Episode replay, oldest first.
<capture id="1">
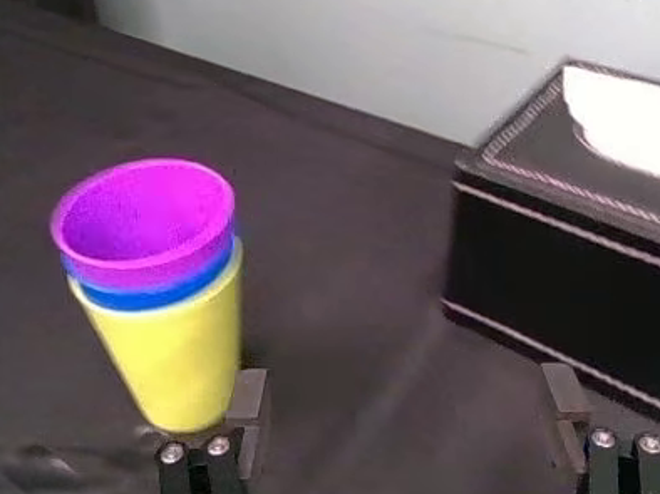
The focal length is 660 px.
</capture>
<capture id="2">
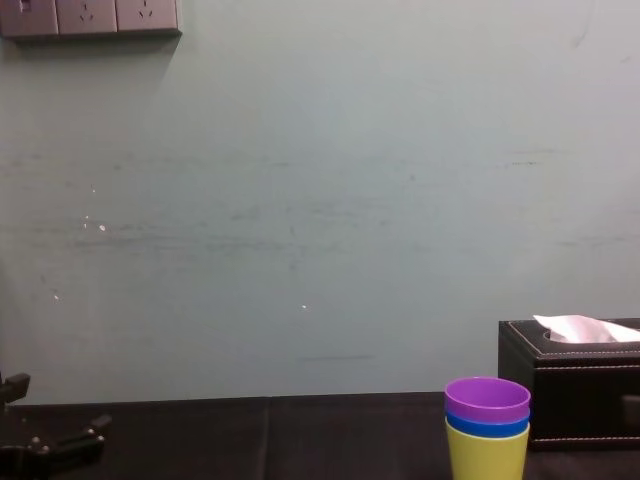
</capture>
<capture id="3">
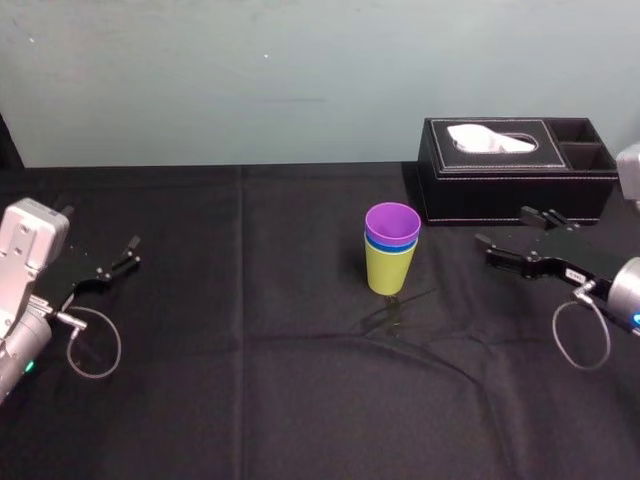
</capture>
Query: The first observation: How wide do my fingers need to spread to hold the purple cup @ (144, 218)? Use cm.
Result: 6.4 cm, roughly.
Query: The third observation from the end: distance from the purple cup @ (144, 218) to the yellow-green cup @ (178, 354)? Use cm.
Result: About 5.8 cm, straight-line.
